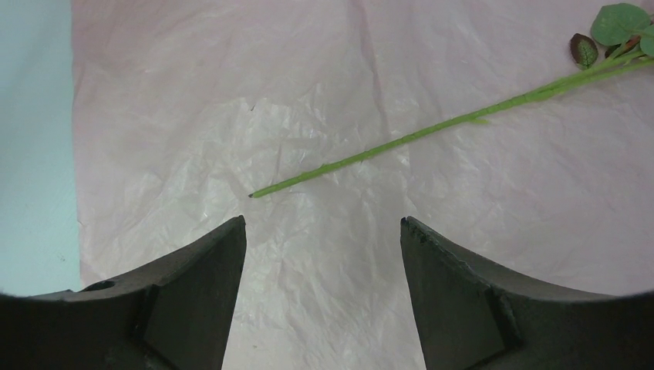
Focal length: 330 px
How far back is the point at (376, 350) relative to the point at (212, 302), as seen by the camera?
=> 13.8 centimeters
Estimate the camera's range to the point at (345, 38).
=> 27.1 centimeters
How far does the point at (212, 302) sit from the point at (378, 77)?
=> 21.7 centimeters
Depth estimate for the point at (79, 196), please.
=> 27.8 centimeters
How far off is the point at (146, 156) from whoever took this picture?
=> 27.6 centimeters
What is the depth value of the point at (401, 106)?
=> 26.1 centimeters
